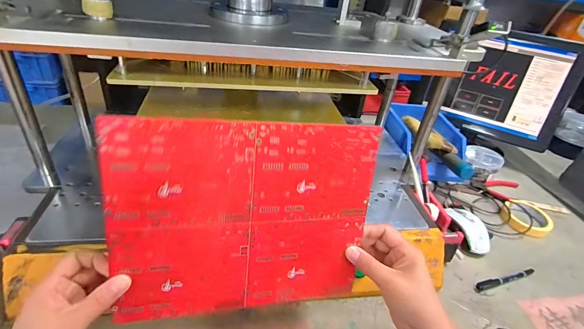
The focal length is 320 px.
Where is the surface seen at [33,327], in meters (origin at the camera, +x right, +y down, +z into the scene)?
(-0.215, 0.136, 0.268)

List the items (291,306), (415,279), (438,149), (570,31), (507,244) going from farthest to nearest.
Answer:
(570,31), (438,149), (507,244), (291,306), (415,279)

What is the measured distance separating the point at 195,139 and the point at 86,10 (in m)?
0.282

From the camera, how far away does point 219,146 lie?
0.293 meters

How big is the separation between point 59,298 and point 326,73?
1.457ft

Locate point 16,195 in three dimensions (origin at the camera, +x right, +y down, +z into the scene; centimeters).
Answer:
(-54.5, 6.2, 62.9)

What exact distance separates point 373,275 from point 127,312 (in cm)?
25.5

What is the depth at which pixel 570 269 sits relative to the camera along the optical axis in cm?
60.6

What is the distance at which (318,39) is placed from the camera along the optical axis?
507 mm

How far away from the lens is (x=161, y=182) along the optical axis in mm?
289

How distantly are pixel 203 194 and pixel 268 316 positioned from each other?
269 millimetres

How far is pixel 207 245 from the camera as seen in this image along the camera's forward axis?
1.055 ft

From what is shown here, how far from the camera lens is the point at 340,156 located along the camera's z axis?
330 mm

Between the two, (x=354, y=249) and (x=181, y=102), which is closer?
(x=354, y=249)

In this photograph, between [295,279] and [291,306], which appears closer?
[295,279]

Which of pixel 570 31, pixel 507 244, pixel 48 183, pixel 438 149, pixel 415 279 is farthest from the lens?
pixel 570 31

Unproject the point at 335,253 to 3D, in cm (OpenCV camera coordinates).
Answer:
(4.9, 10.1, 36.8)

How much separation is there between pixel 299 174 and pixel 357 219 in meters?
0.091

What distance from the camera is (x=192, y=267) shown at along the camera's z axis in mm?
323

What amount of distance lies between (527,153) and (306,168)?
3.165ft

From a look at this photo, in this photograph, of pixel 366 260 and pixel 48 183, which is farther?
pixel 48 183

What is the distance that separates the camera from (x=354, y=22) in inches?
22.22

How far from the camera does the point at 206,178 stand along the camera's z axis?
299 mm
